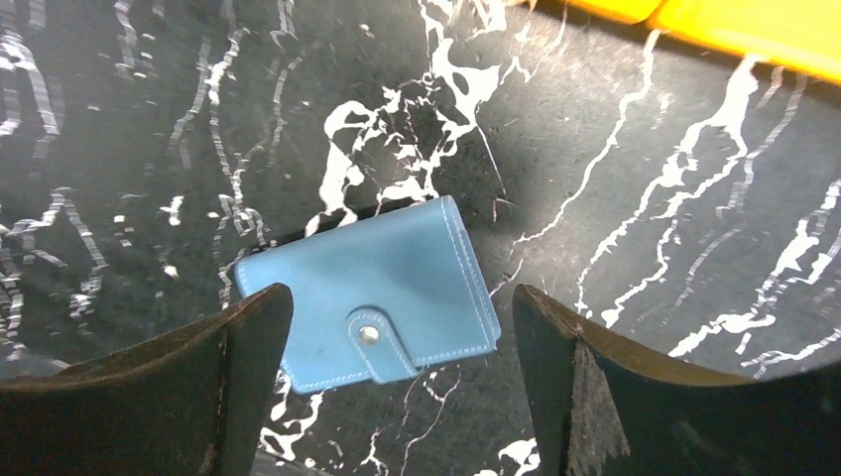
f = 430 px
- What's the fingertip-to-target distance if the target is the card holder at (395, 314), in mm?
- I estimate 46 millimetres.
